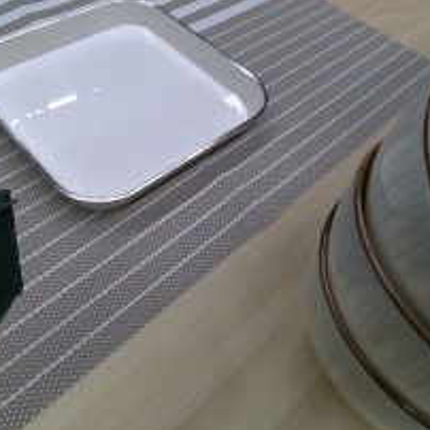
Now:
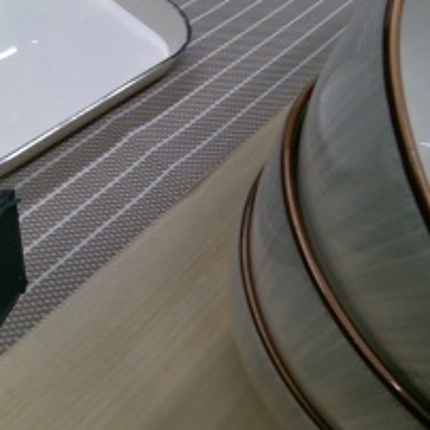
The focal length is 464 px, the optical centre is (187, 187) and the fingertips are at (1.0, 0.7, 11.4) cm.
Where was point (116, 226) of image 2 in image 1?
[209, 249]
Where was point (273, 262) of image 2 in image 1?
[348, 267]
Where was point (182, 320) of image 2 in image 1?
[263, 324]
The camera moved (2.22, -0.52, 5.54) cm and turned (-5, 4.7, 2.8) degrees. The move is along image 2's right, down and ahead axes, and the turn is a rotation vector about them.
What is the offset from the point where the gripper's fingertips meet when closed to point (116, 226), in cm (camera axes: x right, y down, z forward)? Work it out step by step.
In image 1: (209, 249)
Lens distortion: small
With the camera's turn undone = (209, 249) rotated by (5, -4.7, -2.8) degrees = (173, 208)
Shift in x = 173 - 116 = 57 px
Pixels from centre = 173 - 187 = -14 px
Depth = (focal length · move right - pixels from centre · move ahead) / shift = (464 · 2.22 - (-14) · 5.54) / 57 = (1030.08 - (-77.56)) / 57 = 1107.64 / 57 = 19.4 cm
Right of the camera = (x - centre x) · depth / focal length = (116 - 187) · 19.4 / 464 = -3.0 cm
Down from the camera = (y - centre y) · depth / focal length = (226 - 187) · 19.4 / 464 = 1.6 cm
Offset = (right, down, depth) - fingertips = (-3.0, 1.6, 19.4) - (1.0, 0.7, 11.4) = (-4.0, 0.9, 8.0) cm
Between the fingers? no
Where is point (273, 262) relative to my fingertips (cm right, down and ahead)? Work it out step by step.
In image 1: (348, 267)
Lens distortion: small
With the camera's turn undone = (348, 267) rotated by (5, -4.7, -2.8) degrees = (308, 218)
Shift in y = 218 - 262 = -44 px
Pixels from centre = 218 - 187 = 31 px
Depth = (focal length · move down - pixels from centre · move ahead) / shift = (464 · (-0.52) - 31 · 5.54) / (-44) = (-241.28 - 171.74) / (-44) = -413.02 / (-44) = 9.4 cm
Right of the camera = (x - centre x) · depth / focal length = (273 - 187) · 9.4 / 464 = 1.7 cm
Down from the camera = (y - centre y) · depth / focal length = (262 - 187) · 9.4 / 464 = 1.5 cm
Offset = (right, down, depth) - fingertips = (1.7, 1.5, 9.4) - (1.0, 0.7, 11.4) = (0.7, 0.8, -2.0) cm
Between the fingers? yes
